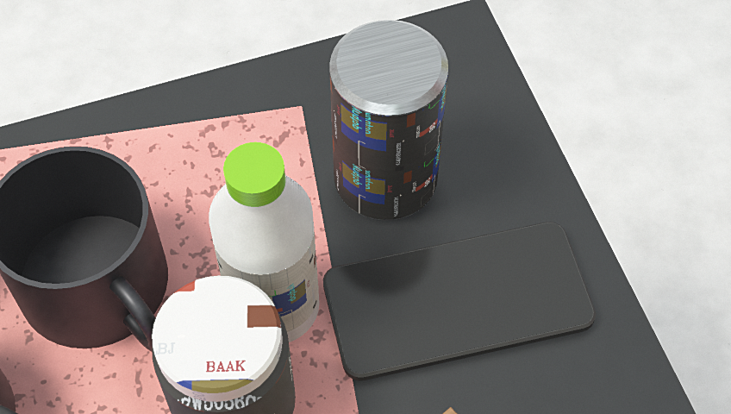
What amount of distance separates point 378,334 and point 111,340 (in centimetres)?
15.7

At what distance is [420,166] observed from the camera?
705 millimetres

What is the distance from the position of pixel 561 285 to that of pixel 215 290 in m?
0.22

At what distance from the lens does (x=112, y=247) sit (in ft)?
2.42

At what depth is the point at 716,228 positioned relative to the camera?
57.39 inches

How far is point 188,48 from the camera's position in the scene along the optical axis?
1597 millimetres

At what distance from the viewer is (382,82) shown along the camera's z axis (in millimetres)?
655

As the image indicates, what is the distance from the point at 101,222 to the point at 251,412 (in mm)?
192

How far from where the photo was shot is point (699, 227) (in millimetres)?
1458

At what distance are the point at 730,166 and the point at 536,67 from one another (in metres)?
0.28

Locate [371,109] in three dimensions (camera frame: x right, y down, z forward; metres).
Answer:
(0.004, -0.052, 0.649)

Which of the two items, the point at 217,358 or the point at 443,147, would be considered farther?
the point at 443,147

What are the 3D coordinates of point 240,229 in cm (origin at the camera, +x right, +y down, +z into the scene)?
(-6.4, 1.2, 60.8)

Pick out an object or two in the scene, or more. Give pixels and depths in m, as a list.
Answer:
- can [387, 117]: 0.651 m
- mug [78, 239]: 0.740 m

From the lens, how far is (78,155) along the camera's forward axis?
2.260 feet

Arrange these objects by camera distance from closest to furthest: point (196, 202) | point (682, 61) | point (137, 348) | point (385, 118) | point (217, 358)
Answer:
point (217, 358) → point (385, 118) → point (137, 348) → point (196, 202) → point (682, 61)

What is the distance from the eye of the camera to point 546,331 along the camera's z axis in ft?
2.31

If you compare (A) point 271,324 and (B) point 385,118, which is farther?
(B) point 385,118
